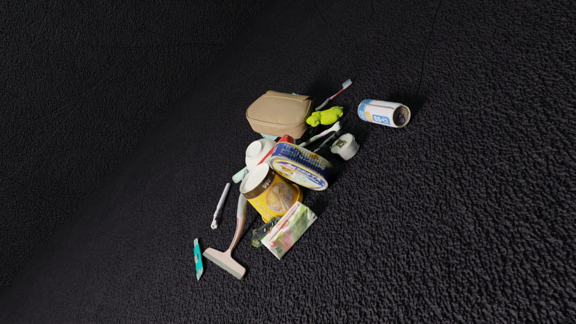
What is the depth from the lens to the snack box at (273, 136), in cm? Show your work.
Edges: (298, 94), (264, 138)
Actual span across the line of sight: about 18.0 cm
Span in the image = sqrt((298 - 264)^2 + (138 - 94)^2) = 56 px
Focal length: about 410 px
Depth = focal length * actual span / span in the image = 410 * 18.0 / 56 = 131.8 cm
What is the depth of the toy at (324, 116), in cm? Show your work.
Edges: (306, 122), (343, 112)
Actual span across the line of sight: about 10.7 cm
Span in the image = sqrt((343 - 306)^2 + (122 - 112)^2) = 38 px
Depth = focal length * actual span / span in the image = 410 * 10.7 / 38 = 115.4 cm
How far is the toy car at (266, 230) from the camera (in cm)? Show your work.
Edges: (278, 216), (256, 247)
Actual span across the line of sight: about 8.6 cm
Span in the image = sqrt((278 - 256)^2 + (247 - 216)^2) = 38 px
Depth = focal length * actual span / span in the image = 410 * 8.6 / 38 = 92.8 cm
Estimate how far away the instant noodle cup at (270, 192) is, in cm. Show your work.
Edges: (252, 169), (287, 211)
Actual span across the line of sight: about 13.0 cm
Span in the image = sqrt((287 - 252)^2 + (211 - 169)^2) = 55 px
Depth = focal length * actual span / span in the image = 410 * 13.0 / 55 = 96.9 cm
